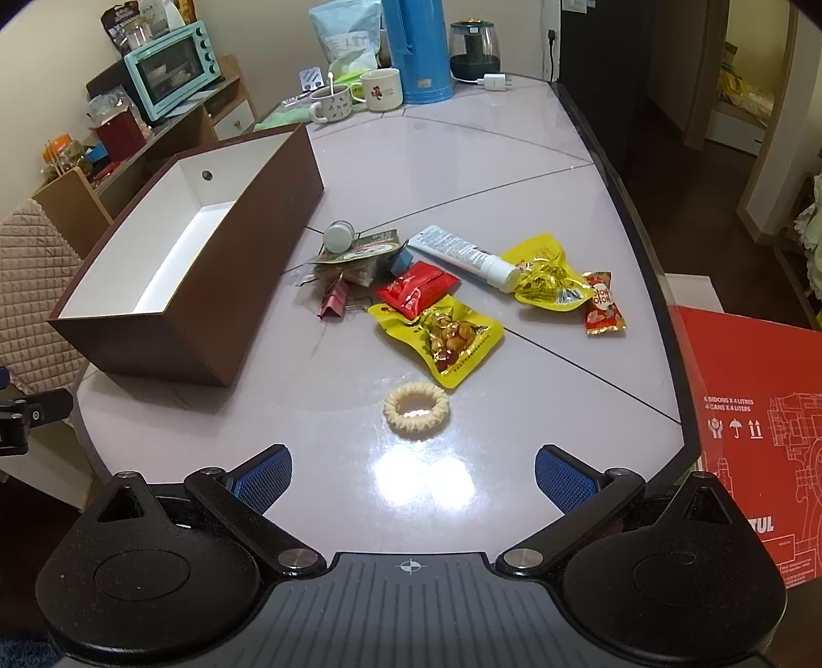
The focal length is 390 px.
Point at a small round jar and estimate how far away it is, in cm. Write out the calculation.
Position in the image: (338, 237)
Edge pixels: (325, 252), (351, 225)
Apparent span = sqrt((351 - 325)^2 + (252 - 225)^2) = 37 px
Physical span: about 4.1 cm
Distance from the camera = focal length * physical span / apparent span = 390 * 4.1 / 37 = 43.2 cm
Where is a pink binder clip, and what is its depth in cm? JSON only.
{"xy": [333, 303], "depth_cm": 36.9}
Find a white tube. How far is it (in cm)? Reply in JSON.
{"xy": [463, 255], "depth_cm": 37.8}
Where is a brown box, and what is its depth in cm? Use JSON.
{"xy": [267, 215], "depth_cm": 38.1}
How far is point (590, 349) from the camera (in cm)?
32.8
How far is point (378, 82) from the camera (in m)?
0.62
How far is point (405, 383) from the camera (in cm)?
33.3
